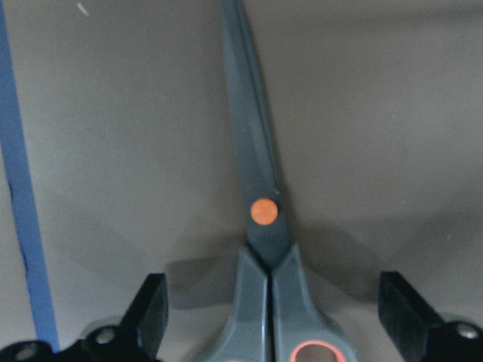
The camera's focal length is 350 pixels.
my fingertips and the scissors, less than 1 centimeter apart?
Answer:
no
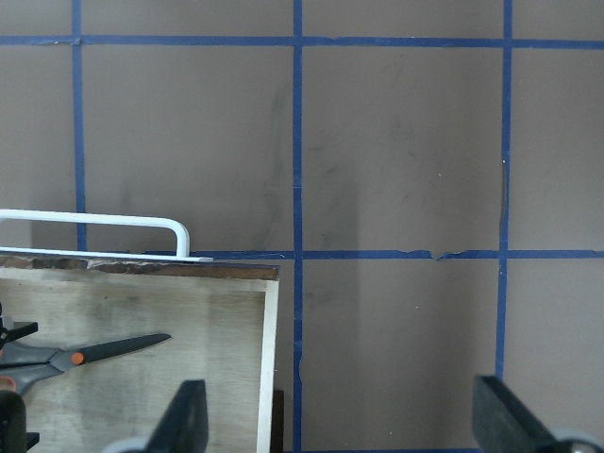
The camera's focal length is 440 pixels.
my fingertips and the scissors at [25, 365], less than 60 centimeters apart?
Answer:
yes
